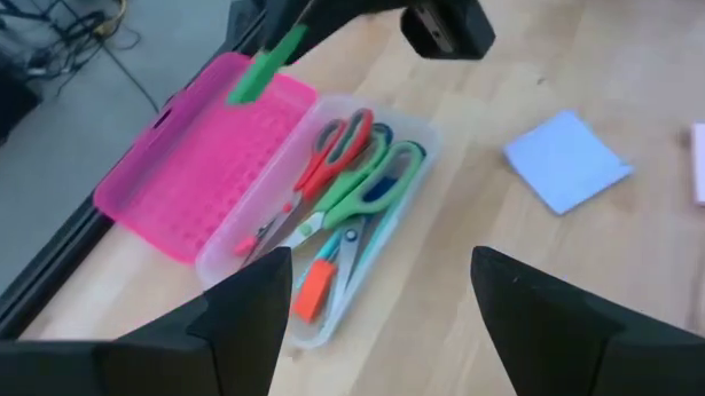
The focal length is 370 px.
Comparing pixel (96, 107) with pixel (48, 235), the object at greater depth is pixel (96, 107).
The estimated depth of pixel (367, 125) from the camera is 0.3 m.
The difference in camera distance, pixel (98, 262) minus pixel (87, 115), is -1.5 m.
